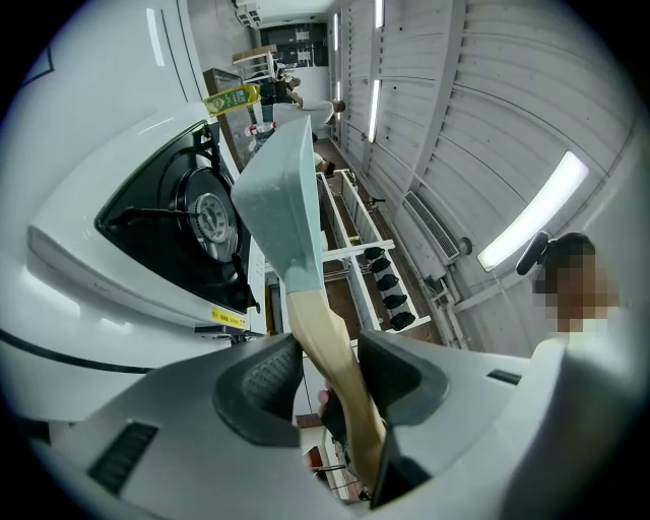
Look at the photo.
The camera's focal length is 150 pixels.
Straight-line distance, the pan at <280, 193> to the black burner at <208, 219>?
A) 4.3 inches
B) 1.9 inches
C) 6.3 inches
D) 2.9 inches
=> C
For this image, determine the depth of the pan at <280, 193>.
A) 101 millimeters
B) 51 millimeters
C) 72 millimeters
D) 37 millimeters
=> C
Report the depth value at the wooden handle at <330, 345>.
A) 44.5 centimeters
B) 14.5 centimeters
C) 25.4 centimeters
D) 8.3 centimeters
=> D
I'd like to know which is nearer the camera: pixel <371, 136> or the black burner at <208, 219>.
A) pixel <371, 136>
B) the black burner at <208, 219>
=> B
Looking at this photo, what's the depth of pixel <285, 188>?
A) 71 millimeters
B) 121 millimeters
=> A
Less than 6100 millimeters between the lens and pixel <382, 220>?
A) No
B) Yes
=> B
